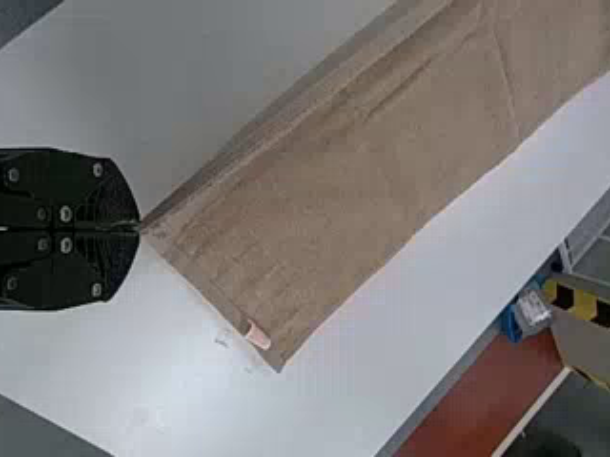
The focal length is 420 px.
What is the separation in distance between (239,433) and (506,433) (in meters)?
2.76

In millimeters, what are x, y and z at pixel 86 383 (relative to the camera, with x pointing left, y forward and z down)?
(182, 331, 130)

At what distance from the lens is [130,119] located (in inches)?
11.55

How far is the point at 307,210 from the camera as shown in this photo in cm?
39.2

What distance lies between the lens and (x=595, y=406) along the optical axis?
3.21m

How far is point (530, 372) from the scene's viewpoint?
2.55m

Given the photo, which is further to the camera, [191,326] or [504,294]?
[504,294]

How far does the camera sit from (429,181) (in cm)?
46.5

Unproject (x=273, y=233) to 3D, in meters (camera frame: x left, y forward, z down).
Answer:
(0.030, 0.381, 0.004)

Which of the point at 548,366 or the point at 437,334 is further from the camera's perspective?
the point at 548,366

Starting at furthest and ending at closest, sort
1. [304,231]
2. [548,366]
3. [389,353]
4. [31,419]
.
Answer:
1. [548,366]
2. [31,419]
3. [389,353]
4. [304,231]

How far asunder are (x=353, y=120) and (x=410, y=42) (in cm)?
9.5

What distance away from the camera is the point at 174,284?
13.67 inches

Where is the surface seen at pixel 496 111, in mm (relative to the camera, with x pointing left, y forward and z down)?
(-219, 488, -135)

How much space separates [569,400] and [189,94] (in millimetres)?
3519

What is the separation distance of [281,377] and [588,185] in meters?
0.54

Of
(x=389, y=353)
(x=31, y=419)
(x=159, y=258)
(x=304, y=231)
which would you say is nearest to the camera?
(x=159, y=258)

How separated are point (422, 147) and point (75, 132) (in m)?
0.33

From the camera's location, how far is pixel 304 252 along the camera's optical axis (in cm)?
40.5

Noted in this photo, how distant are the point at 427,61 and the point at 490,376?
2319 mm

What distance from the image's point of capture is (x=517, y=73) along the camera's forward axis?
1.598ft

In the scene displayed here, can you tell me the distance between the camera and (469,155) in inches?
19.12

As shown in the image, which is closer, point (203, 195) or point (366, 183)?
point (203, 195)
